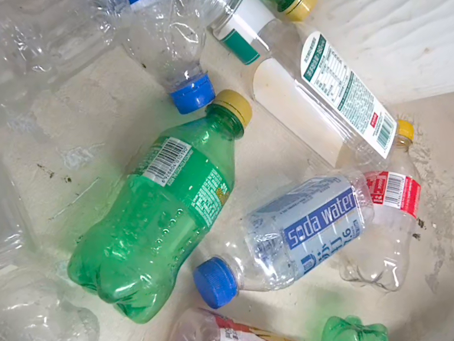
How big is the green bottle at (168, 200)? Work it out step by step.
True span ≈ 15.8 cm
Endpoints: (103, 299), (240, 94)
Apparent span = sqrt((240 - 103)^2 + (299 - 94)^2) = 247 px
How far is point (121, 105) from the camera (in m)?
0.28
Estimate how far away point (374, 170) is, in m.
0.36
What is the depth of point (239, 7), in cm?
28.1
